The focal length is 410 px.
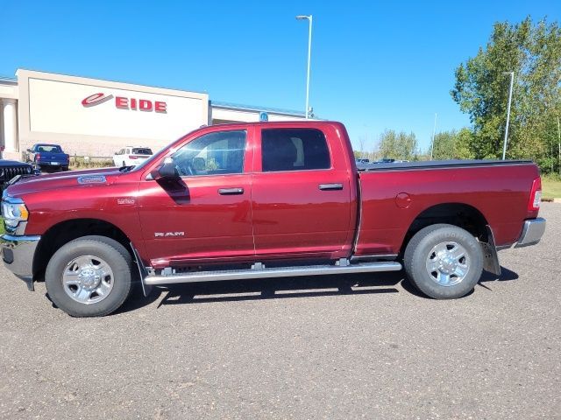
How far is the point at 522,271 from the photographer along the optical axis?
5855 millimetres

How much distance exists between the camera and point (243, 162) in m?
4.38

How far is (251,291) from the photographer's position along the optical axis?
4922mm

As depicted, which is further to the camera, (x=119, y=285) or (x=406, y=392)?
(x=119, y=285)

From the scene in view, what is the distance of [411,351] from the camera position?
3439mm

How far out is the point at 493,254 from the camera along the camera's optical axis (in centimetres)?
477

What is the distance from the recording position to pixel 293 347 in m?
3.51

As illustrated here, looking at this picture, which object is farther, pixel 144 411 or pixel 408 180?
pixel 408 180

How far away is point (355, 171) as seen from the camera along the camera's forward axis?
4.48 meters

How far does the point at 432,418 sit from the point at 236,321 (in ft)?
6.76

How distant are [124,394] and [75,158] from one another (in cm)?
3462

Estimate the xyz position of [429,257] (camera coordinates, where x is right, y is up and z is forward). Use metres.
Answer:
(1.67, -0.54, 4.60)

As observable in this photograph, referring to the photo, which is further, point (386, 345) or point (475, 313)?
point (475, 313)

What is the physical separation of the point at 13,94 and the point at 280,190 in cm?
3911

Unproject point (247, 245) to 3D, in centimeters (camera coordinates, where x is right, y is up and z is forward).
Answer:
(-35, -38, 435)

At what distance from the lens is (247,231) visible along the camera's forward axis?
4.28 m

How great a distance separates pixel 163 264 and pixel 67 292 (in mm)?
966

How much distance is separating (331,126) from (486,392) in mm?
2993

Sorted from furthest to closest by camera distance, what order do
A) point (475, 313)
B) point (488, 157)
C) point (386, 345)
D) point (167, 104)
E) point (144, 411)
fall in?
point (167, 104)
point (488, 157)
point (475, 313)
point (386, 345)
point (144, 411)

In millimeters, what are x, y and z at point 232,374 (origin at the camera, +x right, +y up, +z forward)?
(-363, -1249, 3105)

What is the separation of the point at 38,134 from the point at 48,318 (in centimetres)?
3517

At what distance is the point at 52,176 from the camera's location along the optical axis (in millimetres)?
4660

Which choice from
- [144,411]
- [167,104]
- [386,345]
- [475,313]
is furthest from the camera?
[167,104]
